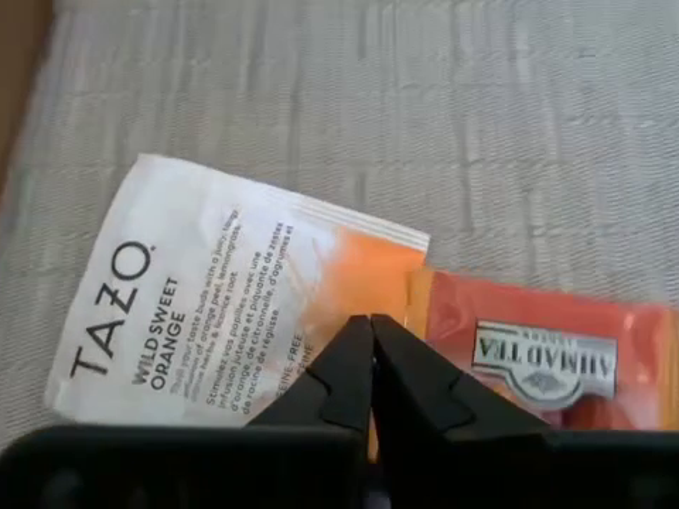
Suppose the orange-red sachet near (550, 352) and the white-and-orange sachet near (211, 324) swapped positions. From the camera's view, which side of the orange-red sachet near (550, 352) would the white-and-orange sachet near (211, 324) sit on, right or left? right
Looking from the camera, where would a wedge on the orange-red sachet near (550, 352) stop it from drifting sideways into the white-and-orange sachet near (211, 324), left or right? left
